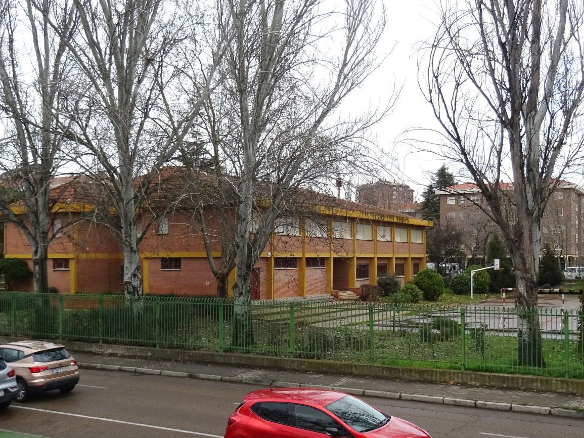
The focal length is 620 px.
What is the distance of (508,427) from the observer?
1208cm

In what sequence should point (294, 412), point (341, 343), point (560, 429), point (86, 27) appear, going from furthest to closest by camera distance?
1. point (86, 27)
2. point (341, 343)
3. point (560, 429)
4. point (294, 412)

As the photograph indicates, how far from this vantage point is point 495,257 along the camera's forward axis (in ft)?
179

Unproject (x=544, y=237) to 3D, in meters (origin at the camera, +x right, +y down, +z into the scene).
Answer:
(27.18, 2.05, 65.87)

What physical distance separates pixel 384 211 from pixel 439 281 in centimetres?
859

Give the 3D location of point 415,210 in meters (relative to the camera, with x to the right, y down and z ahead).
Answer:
(14.88, -0.99, 74.27)

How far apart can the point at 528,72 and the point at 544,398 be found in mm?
8157

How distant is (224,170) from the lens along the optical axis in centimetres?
2312

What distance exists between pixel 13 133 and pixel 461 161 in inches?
722

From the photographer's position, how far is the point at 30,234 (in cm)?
2684

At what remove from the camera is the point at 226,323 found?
19966 millimetres

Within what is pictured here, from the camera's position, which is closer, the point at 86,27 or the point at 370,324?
the point at 370,324

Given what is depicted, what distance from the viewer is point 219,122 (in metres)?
21.8

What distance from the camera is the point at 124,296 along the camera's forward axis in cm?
2232

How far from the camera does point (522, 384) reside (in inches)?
593

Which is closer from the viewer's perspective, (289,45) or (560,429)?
(560,429)

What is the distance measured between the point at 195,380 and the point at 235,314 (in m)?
2.65

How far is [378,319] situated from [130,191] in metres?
10.2

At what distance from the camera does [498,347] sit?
16.1m

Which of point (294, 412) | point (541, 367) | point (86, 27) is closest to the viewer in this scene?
point (294, 412)

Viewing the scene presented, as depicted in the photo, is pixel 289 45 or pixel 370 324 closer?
pixel 370 324

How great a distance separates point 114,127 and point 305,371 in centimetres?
1043

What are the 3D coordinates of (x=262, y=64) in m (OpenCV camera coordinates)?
(-0.95, -5.05, 20.64)
